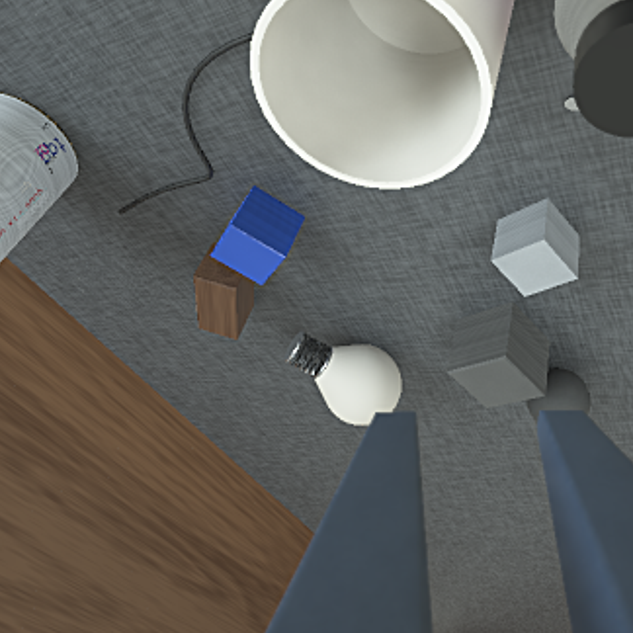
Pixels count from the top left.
In camera coordinates, the cube located at (536, 249) has a depth of 0.306 m.
As the crow flies, the cube located at (536, 249) to the mug located at (385, 45) is 0.125 m.
Measured from the camera, the block located at (258, 235) is 0.365 m away.
Looking through the camera, the mug located at (385, 45) is about 0.271 m away.
The range from the camera to point (579, 237) is 0.330 m.
The block located at (258, 235) and point (378, 135) sit about 0.143 m from each other.
The z-distance from the camera to point (229, 180) is 0.384 m.
Of point (88, 83) and point (546, 71), the one with the larger depth is point (88, 83).
